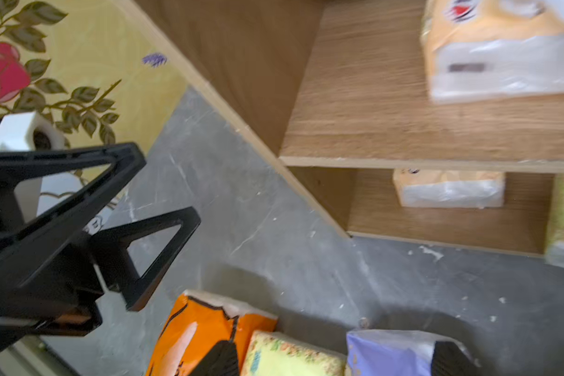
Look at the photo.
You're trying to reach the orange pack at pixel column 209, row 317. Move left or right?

left

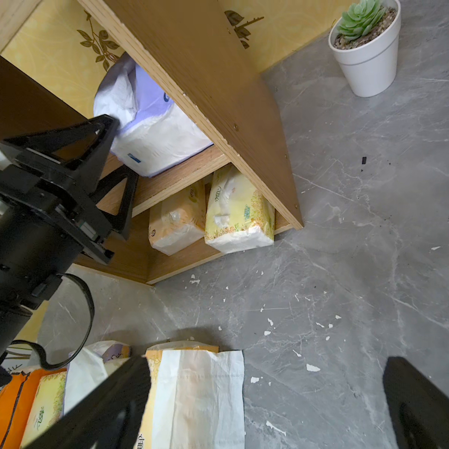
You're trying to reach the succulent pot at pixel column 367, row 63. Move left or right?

right

